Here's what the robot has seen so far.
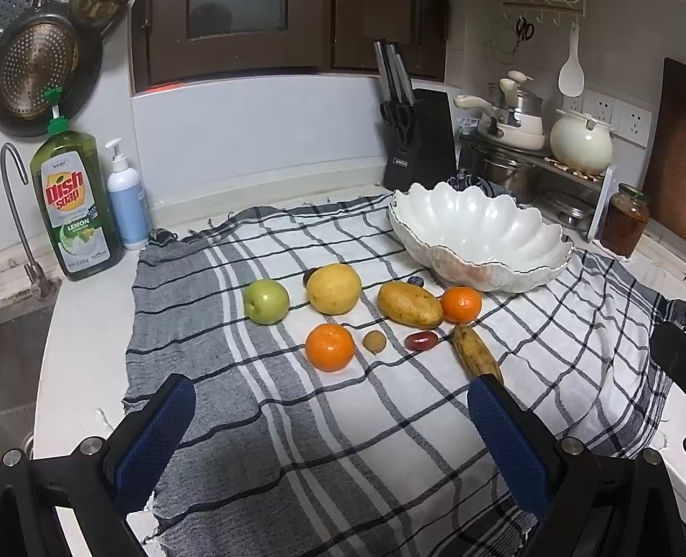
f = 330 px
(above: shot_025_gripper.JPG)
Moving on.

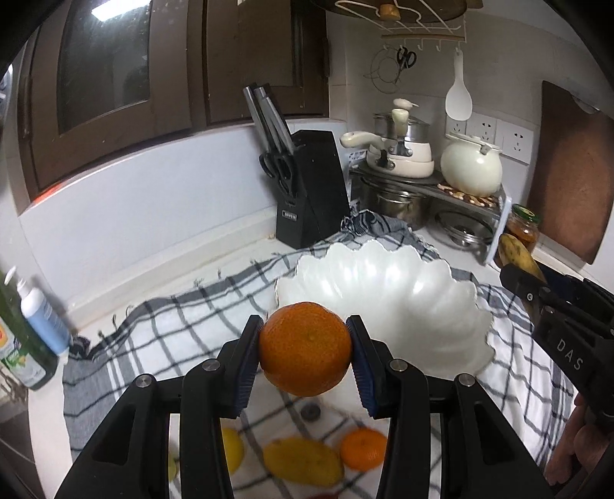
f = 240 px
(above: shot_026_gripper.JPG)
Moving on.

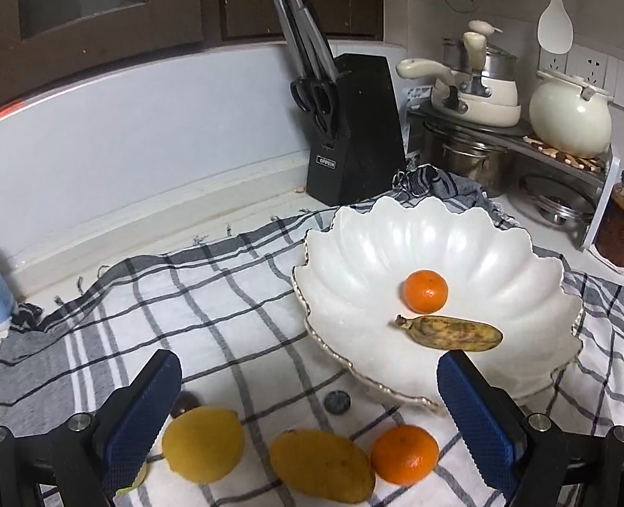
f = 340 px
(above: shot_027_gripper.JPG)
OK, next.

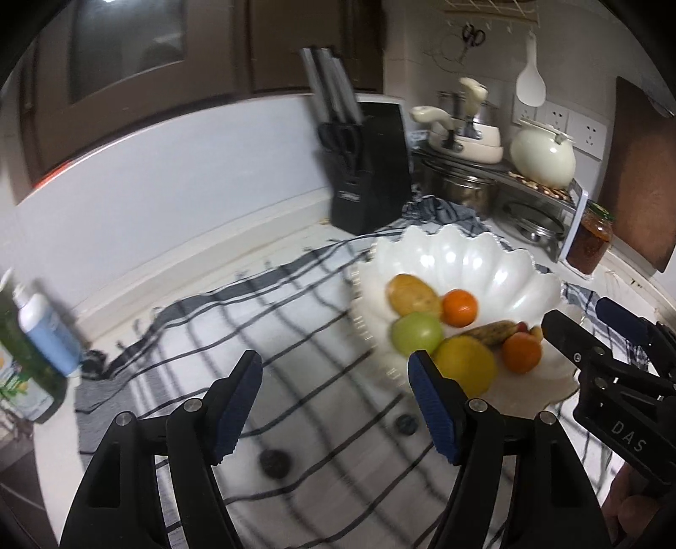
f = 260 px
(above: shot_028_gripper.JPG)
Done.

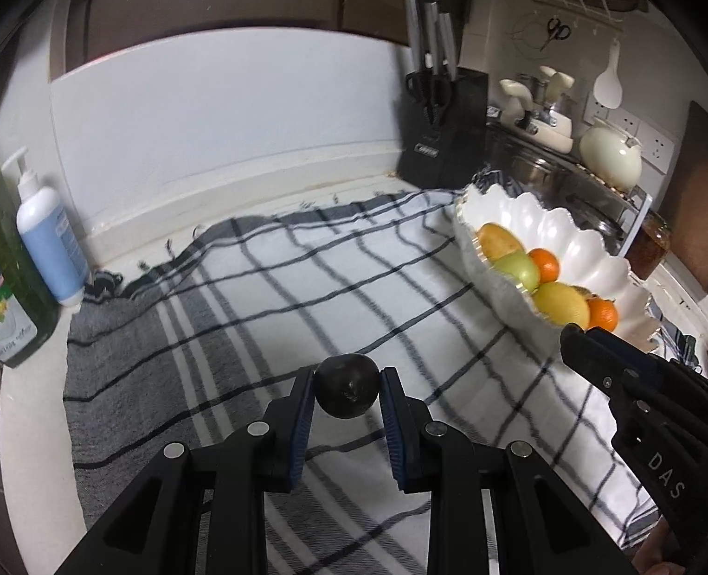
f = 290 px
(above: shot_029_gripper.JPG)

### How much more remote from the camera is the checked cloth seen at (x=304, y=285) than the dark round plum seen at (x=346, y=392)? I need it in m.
0.152m.

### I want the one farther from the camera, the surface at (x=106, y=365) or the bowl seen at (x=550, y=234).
The bowl seen at (x=550, y=234).

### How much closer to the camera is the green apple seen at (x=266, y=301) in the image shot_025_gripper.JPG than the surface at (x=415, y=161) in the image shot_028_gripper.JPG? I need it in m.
0.185m.

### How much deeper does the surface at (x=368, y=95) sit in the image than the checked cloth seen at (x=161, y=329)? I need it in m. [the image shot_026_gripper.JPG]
0.227m.

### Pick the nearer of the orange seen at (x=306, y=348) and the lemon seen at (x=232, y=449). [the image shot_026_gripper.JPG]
The orange.

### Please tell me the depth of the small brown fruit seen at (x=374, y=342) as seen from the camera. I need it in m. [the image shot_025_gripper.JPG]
0.319m.

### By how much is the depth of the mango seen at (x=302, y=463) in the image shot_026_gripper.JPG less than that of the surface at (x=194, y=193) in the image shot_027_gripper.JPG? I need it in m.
0.327m.

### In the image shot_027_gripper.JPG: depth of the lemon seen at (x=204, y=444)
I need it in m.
0.188m.

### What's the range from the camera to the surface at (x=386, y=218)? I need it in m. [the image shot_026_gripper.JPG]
0.520m.

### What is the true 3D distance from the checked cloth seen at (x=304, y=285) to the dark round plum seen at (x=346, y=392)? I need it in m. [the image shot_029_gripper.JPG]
0.163m.

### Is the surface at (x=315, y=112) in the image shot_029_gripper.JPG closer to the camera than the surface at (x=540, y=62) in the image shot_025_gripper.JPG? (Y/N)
Y.

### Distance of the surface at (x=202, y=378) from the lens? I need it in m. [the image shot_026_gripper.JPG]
0.064m.

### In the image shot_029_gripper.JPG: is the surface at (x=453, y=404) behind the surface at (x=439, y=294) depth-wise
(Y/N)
N.

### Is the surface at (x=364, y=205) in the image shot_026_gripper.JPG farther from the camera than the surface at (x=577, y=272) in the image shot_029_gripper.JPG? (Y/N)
Y.

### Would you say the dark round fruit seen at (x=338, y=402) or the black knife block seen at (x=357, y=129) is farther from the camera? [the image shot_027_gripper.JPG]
The black knife block.

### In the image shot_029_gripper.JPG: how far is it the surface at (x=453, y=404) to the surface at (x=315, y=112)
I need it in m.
0.396m.

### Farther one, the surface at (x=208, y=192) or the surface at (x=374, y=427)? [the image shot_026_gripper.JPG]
The surface at (x=208, y=192).

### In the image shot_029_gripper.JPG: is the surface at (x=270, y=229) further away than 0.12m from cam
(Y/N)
Y.

